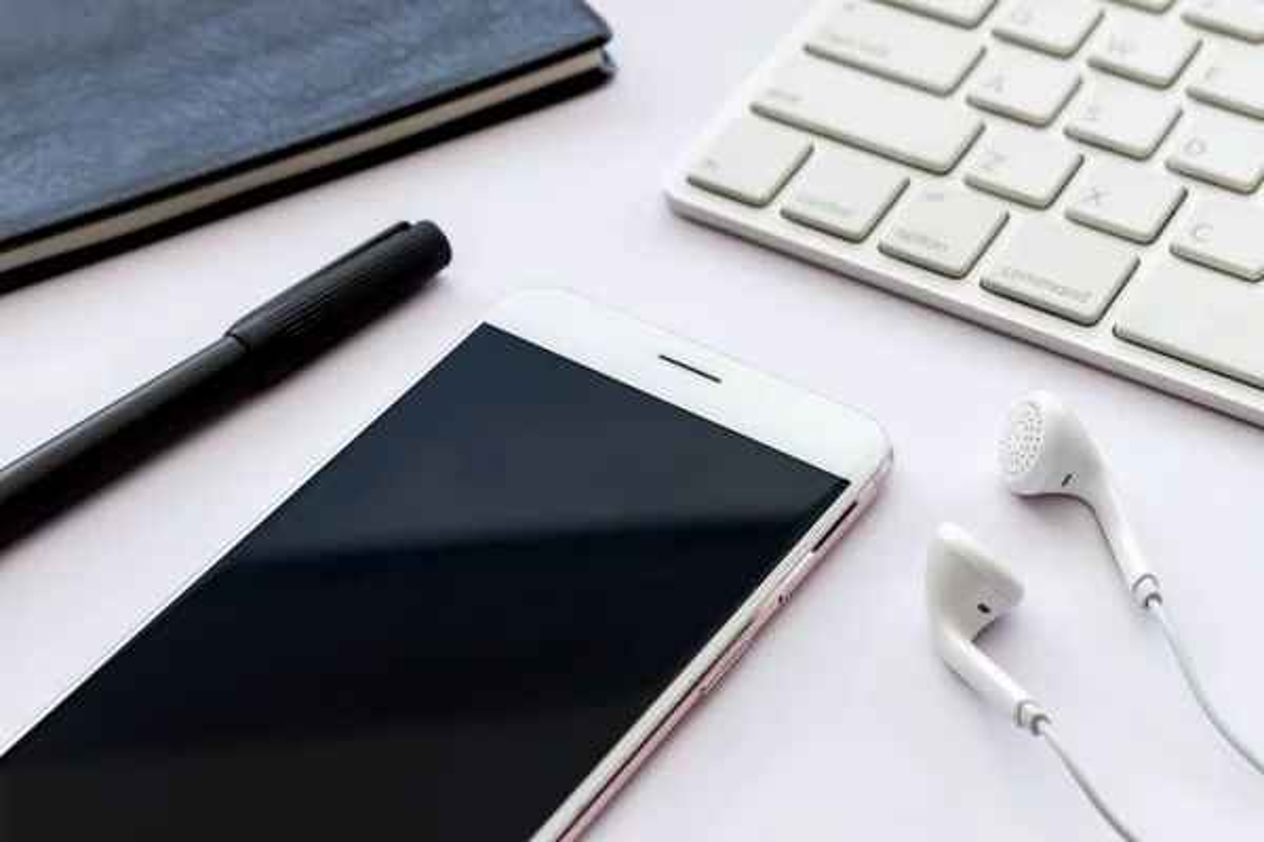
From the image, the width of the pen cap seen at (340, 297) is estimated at 0.4 inches.
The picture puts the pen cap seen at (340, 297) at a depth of 15.8 inches.
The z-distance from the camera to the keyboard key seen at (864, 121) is 16.5 inches.
